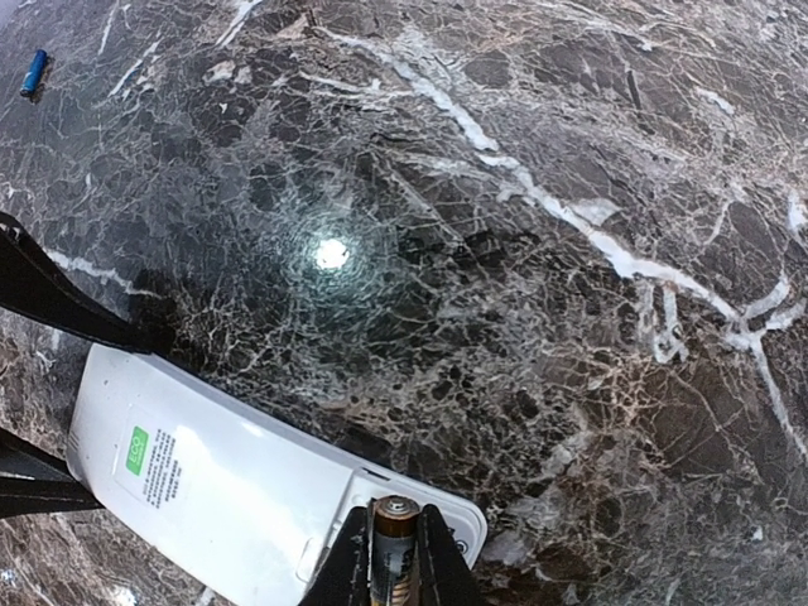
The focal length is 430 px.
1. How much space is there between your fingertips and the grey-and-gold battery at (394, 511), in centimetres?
1.4
